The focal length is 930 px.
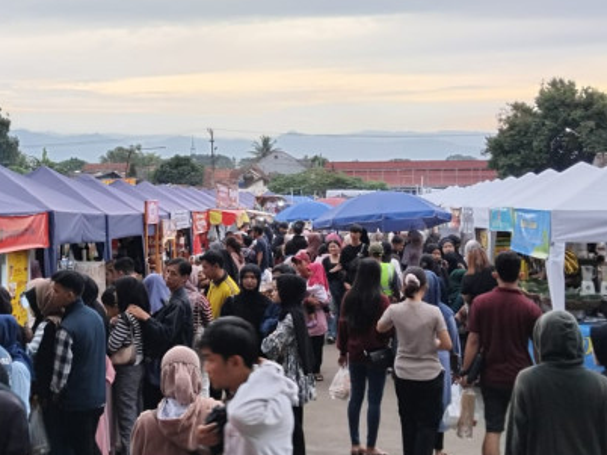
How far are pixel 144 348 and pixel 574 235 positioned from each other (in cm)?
580

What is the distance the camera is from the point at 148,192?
21.4 metres

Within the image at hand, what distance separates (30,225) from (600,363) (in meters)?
6.54

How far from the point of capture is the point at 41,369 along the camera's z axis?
5889 millimetres

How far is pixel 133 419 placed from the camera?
23.7ft

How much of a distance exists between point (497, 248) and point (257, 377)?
17031mm

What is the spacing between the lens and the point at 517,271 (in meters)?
7.08

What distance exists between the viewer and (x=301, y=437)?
4.32 meters

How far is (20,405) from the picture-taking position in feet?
9.28

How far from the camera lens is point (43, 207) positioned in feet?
34.8

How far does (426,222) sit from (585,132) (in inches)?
1319

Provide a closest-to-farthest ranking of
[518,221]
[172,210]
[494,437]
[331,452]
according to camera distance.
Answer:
[494,437] → [331,452] → [518,221] → [172,210]

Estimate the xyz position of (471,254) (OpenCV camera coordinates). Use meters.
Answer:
(1.83, 0.29, 10.56)

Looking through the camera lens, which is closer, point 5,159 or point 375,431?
point 375,431

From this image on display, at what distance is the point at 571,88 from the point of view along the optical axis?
175 ft

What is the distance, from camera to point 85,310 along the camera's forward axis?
19.6 feet

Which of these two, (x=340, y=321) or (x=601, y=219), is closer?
(x=340, y=321)

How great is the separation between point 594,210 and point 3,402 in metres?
9.22

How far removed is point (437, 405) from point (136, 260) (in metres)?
10.0

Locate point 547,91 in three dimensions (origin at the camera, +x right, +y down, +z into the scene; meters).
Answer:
(13.51, -7.65, 53.62)

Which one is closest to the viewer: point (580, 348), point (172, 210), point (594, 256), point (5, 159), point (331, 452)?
point (580, 348)

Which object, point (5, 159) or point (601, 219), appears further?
point (5, 159)

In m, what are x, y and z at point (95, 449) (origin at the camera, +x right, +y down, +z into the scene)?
(-1.42, 1.52, 6.32)
